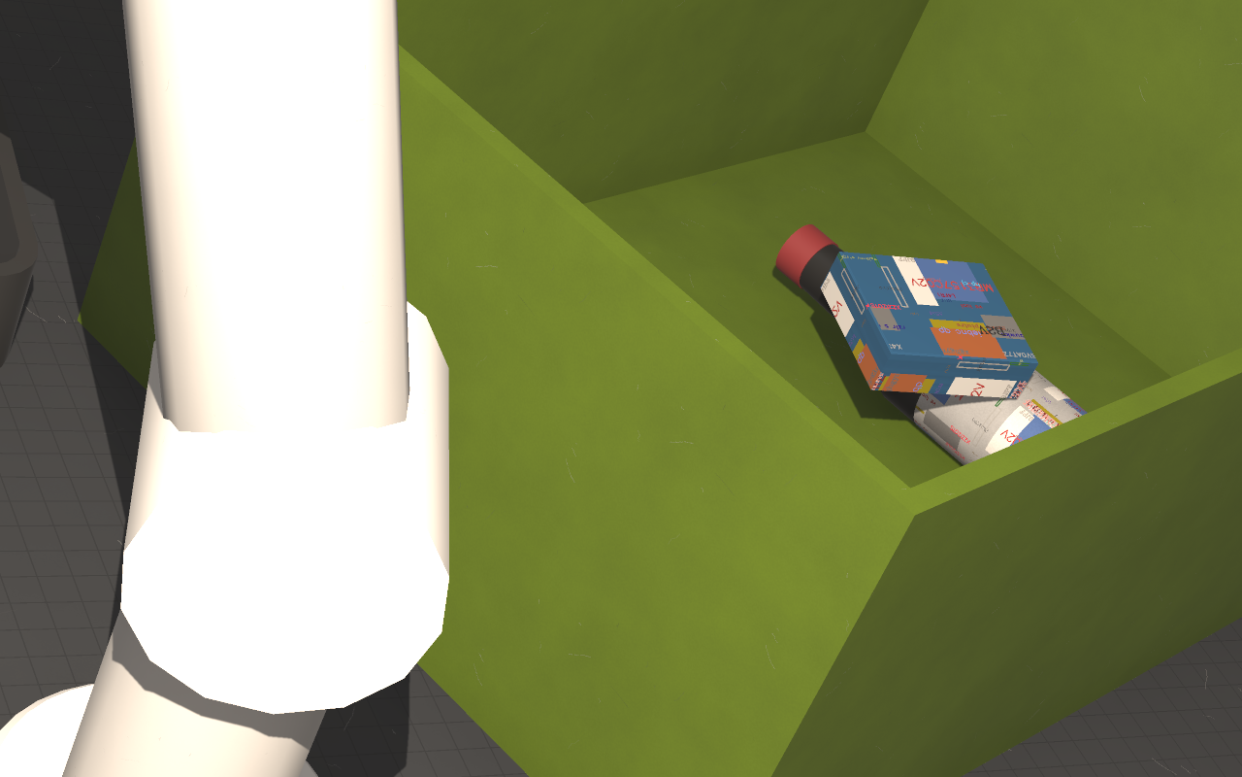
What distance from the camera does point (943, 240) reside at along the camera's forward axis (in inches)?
63.07

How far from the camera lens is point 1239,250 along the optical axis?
1526 mm

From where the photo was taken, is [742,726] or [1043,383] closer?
[742,726]

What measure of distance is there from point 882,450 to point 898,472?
1.7cm

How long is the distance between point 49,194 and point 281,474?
53.1 centimetres

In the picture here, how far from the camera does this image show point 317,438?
2.768ft

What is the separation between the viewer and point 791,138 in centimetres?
161.1

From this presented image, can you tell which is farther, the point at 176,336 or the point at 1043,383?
the point at 1043,383

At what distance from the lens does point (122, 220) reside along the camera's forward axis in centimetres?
121.5

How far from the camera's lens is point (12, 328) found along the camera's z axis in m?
1.194

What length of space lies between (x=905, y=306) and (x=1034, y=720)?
22.1 cm

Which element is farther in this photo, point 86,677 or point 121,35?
point 121,35

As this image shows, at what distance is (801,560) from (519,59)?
0.430 m

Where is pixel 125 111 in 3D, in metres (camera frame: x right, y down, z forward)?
(-0.250, -0.140, 1.403)

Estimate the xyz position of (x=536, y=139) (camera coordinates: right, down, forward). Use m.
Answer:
(-0.043, -0.126, 1.411)

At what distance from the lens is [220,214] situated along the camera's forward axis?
0.799m

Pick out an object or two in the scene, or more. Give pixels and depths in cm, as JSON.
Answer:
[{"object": "box", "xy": [928, 325], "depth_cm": 134.9}]

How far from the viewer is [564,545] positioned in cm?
108.0
